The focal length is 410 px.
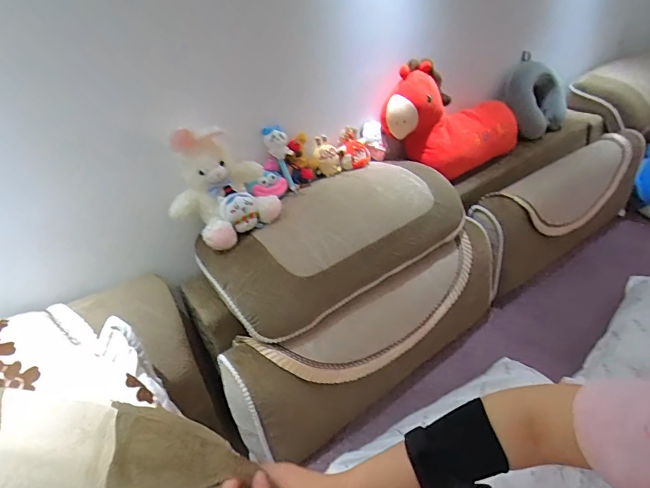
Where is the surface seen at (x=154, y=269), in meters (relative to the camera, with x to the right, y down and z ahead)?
(-0.464, 0.069, 1.112)

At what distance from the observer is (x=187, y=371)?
91.9cm

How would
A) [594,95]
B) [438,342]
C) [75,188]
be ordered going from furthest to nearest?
[594,95]
[438,342]
[75,188]

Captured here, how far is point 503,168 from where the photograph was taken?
1.478 meters

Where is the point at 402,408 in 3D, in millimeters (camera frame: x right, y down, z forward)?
(219, 463, 1147)

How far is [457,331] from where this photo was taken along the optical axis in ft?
4.354

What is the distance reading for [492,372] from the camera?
1.122 m

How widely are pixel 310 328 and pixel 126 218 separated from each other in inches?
20.93

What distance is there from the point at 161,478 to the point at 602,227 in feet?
5.989

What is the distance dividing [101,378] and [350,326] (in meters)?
0.567

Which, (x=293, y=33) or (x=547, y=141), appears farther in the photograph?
(x=547, y=141)

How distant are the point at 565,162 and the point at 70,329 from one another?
169.9cm

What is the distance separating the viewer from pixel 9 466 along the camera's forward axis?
0.447 metres

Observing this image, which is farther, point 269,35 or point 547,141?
point 547,141

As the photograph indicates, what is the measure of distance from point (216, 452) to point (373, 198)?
0.785 m

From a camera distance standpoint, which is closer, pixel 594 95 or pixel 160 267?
pixel 160 267

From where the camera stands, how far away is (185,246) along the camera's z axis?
43.07 inches

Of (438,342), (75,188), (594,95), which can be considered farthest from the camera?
(594,95)

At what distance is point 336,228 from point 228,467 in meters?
0.663

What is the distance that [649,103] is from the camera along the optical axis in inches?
70.16

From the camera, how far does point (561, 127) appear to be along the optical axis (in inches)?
65.77

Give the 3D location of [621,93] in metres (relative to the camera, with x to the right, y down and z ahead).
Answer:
(1.308, -0.663, 1.797)

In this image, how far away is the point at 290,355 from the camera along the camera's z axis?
3.119 feet
